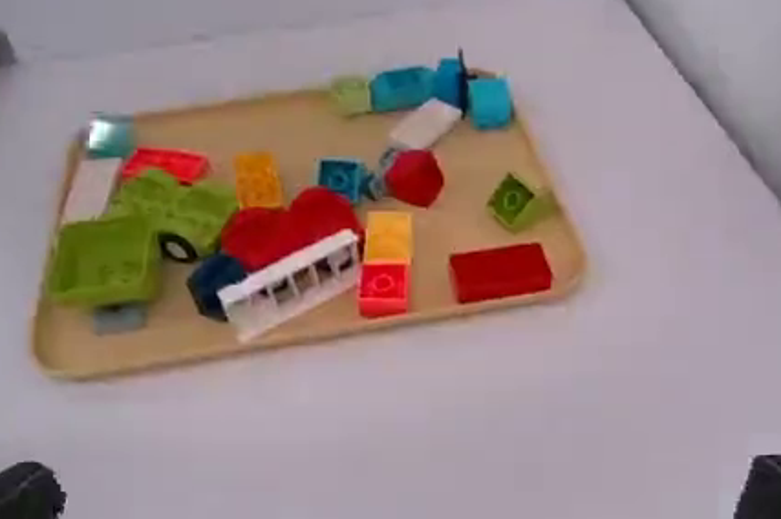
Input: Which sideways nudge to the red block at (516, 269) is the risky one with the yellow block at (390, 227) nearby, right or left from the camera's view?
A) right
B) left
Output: B
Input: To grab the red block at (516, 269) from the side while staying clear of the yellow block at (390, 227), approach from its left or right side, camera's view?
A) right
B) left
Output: A
